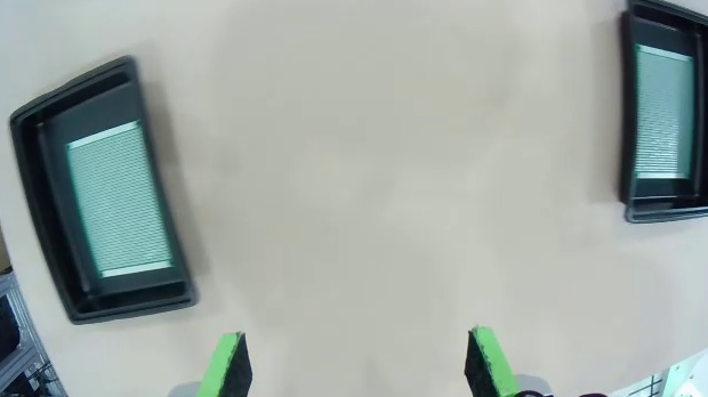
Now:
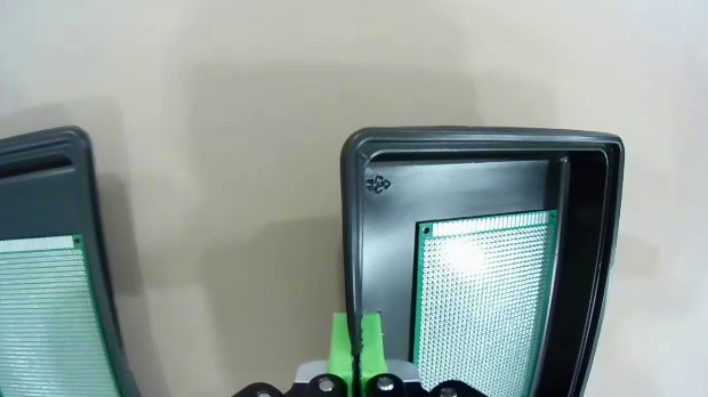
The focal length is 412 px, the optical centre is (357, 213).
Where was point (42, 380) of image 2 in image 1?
[115, 223]
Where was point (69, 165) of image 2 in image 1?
[129, 81]
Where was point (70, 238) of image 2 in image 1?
[129, 124]
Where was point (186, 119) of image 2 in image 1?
[192, 43]
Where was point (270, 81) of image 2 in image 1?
[238, 11]
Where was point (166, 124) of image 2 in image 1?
[181, 49]
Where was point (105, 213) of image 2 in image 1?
[151, 106]
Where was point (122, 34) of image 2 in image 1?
[150, 4]
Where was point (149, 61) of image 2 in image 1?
[167, 15]
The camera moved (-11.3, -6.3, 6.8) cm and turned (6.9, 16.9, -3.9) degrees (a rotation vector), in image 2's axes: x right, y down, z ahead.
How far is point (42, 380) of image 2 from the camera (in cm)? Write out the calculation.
In image 1: (115, 223)
Lens distortion: too large to triangulate
Estimated depth ≈ 15.6 cm
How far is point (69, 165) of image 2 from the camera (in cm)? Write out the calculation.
In image 1: (129, 81)
Lens distortion: too large to triangulate
Estimated depth ≈ 14.8 cm
